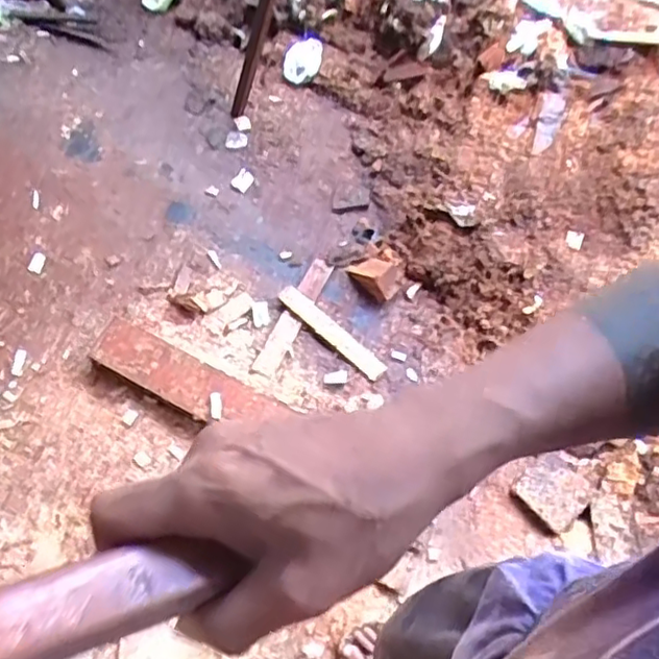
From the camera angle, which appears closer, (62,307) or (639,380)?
(639,380)

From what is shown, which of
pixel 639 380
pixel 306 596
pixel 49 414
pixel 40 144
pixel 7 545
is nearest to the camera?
pixel 306 596

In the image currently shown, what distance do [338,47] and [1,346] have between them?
1219mm

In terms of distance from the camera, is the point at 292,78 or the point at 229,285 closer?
the point at 229,285

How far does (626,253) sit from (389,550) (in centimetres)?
133.1

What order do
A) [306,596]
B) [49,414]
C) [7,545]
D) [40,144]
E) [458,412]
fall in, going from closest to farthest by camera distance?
[306,596] < [458,412] < [7,545] < [49,414] < [40,144]

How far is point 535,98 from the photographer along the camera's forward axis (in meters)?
1.509

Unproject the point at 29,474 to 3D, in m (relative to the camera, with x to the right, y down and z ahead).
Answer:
(-0.602, 0.292, 1.328)

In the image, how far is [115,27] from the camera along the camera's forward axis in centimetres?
205.9

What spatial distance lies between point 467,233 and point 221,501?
4.354ft

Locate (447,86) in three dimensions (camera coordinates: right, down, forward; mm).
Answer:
(298, -614, 1667)

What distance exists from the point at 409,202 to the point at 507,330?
394 mm

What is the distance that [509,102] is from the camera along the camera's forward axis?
1.568 meters

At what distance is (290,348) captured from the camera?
1.478 metres

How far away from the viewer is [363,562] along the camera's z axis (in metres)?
0.237

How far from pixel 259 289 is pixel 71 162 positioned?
2.056ft

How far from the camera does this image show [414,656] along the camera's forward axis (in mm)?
615

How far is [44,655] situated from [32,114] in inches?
74.05

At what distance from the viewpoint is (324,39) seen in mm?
1919

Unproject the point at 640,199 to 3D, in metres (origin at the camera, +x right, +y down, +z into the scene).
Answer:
(0.654, -0.273, 1.389)

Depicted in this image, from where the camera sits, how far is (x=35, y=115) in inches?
71.18

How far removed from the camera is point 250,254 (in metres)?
1.602
